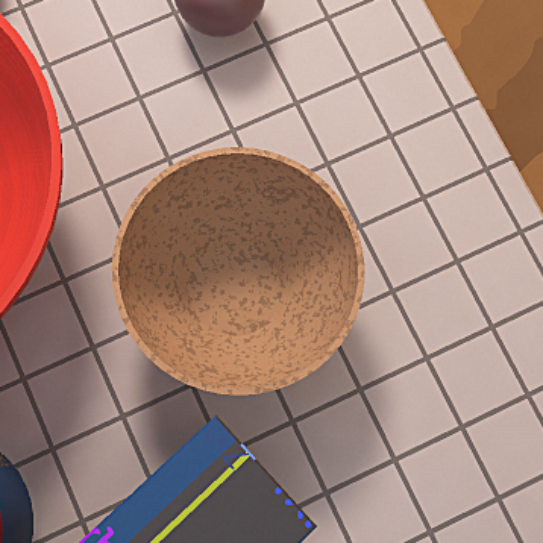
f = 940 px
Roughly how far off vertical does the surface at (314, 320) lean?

34°

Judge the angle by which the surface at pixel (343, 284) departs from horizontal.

70°

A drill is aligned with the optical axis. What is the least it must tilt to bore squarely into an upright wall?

78°

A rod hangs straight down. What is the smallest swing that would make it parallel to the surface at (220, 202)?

35°

